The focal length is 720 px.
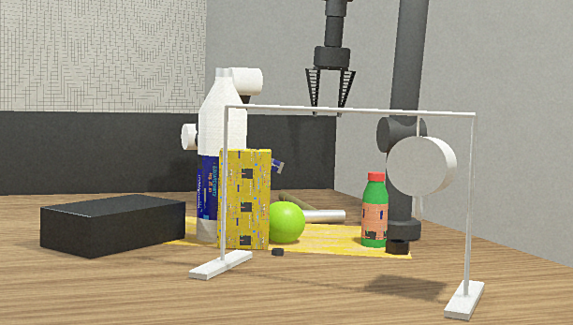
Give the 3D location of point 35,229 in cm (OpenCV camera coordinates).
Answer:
(-47.5, 12.8, 134.5)

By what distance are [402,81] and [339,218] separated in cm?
33.6

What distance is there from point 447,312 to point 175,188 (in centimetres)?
109.8

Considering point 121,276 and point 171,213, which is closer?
point 121,276

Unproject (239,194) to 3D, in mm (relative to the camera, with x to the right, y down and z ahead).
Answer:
(-81, 55, 1239)

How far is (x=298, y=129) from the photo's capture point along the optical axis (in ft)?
6.581

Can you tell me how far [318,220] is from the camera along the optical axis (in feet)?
4.955

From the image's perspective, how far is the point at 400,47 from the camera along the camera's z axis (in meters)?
1.334

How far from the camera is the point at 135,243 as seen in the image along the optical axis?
1.211 m

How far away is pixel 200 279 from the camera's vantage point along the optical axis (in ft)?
3.427

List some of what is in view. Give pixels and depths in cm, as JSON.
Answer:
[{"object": "box", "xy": [111, 225], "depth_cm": 116.3}, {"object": "nut", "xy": [397, 246], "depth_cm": 124.8}, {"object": "hammer", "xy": [315, 214], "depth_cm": 150.7}, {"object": "bottle", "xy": [374, 212], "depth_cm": 129.4}]

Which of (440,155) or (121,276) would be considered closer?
(440,155)

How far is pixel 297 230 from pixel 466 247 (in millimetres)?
380

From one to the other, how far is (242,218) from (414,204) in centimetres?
34.5

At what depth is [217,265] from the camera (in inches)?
42.72

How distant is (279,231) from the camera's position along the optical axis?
1281 mm

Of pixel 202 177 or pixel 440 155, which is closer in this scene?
pixel 440 155

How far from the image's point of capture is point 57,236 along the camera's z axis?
1.175m
